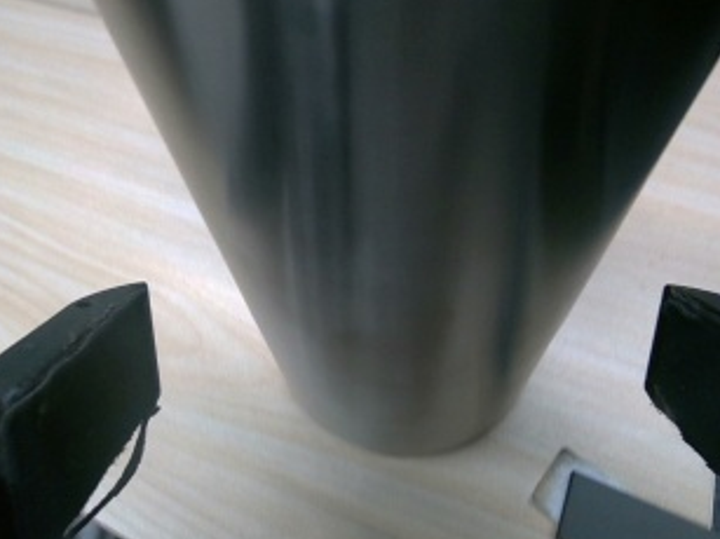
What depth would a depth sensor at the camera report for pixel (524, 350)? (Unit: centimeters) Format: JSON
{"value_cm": 11.8}
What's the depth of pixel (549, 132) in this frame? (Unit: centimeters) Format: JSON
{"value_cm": 6.3}
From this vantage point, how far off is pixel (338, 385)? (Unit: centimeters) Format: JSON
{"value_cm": 12.4}
